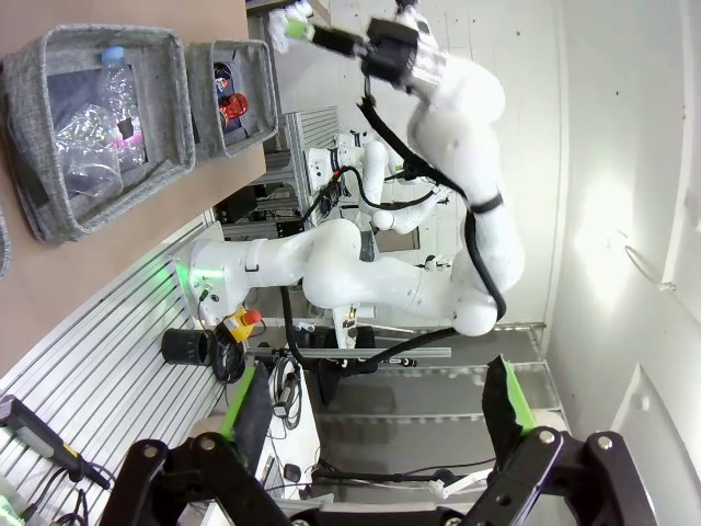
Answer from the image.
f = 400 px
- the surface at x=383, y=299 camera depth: 0.81 m
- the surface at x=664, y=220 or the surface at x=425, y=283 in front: the surface at x=425, y=283
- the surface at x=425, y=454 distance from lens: 2.81 m
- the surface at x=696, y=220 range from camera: 1.42 m
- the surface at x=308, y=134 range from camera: 2.01 m
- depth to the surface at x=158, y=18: 0.52 m
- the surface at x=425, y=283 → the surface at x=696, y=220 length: 1.69 m
